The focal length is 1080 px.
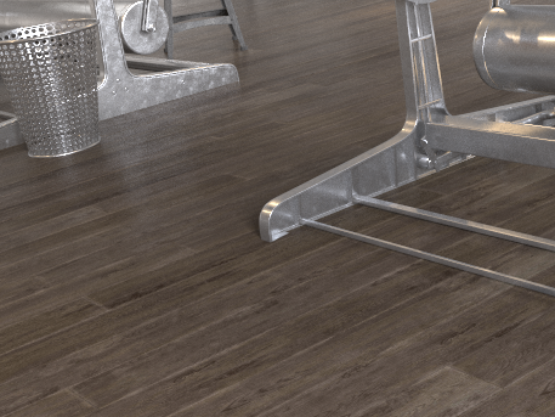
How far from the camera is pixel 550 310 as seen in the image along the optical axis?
5.70 feet

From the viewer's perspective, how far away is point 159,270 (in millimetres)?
2183

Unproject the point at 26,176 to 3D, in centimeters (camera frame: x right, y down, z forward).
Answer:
(-72, -9, 308)

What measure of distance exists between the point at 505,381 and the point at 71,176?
1730mm

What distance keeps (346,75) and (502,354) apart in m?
2.24

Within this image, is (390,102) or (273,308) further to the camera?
(390,102)

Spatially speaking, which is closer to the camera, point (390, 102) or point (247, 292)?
point (247, 292)

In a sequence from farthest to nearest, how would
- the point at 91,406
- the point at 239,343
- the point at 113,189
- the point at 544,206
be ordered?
the point at 113,189 → the point at 544,206 → the point at 239,343 → the point at 91,406

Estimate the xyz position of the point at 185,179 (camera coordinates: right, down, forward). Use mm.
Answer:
(-239, -76, 2800)

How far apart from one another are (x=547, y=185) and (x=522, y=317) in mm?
652

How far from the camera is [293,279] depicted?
203 cm

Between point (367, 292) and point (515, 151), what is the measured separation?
0.53 metres

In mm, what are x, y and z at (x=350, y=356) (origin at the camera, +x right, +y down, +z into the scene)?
(112, 225, 1694)

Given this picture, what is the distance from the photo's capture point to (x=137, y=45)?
379 cm

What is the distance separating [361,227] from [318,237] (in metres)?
0.09

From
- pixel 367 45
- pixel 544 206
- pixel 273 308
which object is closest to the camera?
pixel 273 308

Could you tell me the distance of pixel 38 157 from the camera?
3.27 meters

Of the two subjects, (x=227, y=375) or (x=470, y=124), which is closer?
(x=227, y=375)

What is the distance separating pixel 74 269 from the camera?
2.27 m

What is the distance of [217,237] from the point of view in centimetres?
232

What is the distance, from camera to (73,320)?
79.0 inches

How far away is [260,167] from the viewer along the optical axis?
110 inches

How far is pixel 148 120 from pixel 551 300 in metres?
2.02
